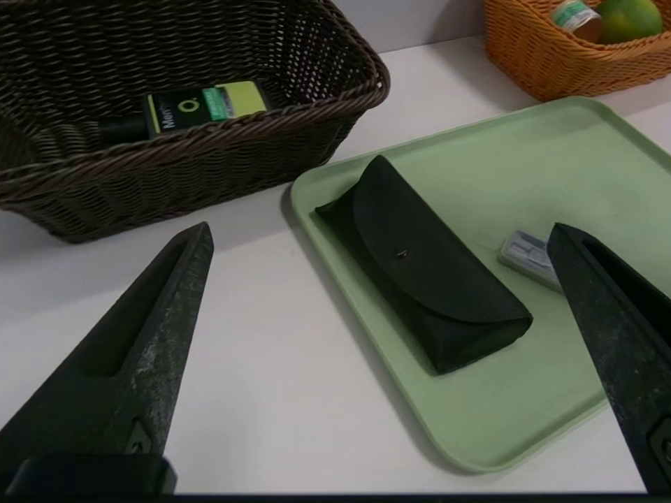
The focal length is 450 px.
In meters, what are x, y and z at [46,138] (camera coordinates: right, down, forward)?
(-0.249, -0.097, 0.386)

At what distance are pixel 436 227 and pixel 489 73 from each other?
12.02 inches

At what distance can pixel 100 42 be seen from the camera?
37.2cm

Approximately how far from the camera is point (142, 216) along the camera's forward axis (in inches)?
13.34

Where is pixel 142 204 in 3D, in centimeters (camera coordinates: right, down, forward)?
(-13.8, -3.4, 32.3)

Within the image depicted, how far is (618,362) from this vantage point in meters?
0.089

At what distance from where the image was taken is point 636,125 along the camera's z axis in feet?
1.605

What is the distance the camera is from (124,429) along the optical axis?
7.0 centimetres

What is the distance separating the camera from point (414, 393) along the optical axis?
0.280 m

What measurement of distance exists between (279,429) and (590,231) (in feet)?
1.012

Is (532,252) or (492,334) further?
(532,252)

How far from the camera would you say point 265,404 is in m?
0.280

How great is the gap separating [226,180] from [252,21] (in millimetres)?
178

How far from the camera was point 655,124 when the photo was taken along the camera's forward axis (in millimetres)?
494

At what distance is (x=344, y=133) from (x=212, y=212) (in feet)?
0.408

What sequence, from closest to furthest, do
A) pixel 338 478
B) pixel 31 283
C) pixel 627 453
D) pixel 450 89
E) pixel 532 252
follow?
pixel 338 478 → pixel 627 453 → pixel 31 283 → pixel 532 252 → pixel 450 89

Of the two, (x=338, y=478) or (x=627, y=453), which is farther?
(x=627, y=453)

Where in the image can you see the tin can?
[575, 15]
